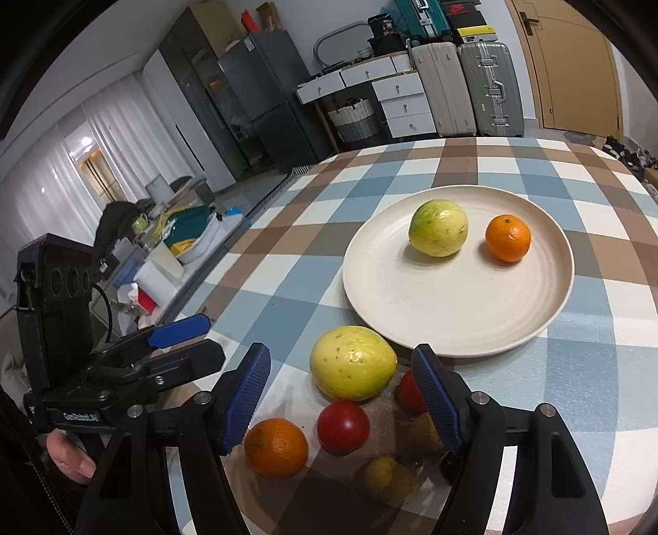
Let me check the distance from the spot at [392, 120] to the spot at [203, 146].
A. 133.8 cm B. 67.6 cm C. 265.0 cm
C
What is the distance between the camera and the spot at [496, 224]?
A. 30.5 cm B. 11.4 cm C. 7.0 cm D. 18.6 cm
D
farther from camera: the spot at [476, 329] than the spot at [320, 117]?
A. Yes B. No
B
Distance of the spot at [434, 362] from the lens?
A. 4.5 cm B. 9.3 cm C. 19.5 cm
B
